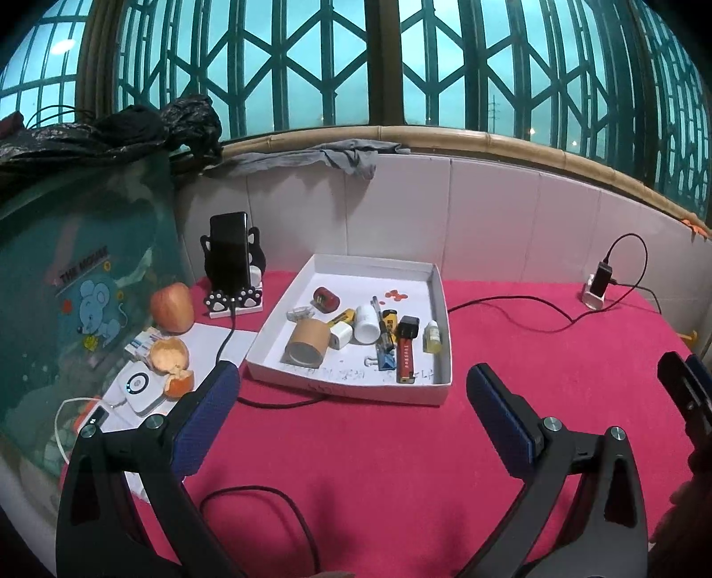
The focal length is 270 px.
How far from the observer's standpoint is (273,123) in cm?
61.4

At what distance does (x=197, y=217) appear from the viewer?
0.531m

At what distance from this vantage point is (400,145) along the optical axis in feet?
1.478

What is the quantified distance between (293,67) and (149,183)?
0.475 meters

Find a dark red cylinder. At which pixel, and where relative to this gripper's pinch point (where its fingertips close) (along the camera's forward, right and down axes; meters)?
(325, 299), offset (0.321, -0.043, -0.022)

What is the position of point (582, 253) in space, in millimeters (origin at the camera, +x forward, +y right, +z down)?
(488, 558, -91)

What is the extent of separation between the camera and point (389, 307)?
47.3 cm

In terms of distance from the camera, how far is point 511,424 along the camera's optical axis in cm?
6.8

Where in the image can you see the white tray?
(438,311)

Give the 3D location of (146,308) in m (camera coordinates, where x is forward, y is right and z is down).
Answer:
(0.406, -0.383, 0.033)

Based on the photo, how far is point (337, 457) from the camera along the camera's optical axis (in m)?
0.252

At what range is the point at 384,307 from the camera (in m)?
0.471

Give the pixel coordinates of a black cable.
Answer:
(510, 297)

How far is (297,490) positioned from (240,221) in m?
0.439

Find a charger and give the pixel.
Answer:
(598,287)

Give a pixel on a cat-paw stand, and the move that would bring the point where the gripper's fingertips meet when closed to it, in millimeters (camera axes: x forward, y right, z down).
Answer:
[233, 302], offset (316, -206, -16)

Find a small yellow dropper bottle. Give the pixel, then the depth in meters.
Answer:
[433,337], 0.374 meters

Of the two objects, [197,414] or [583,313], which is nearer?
[197,414]

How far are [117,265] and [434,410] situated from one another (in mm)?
518

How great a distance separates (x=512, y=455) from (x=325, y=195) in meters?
0.501

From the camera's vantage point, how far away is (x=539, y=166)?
450 millimetres

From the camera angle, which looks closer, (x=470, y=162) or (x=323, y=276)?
(x=470, y=162)
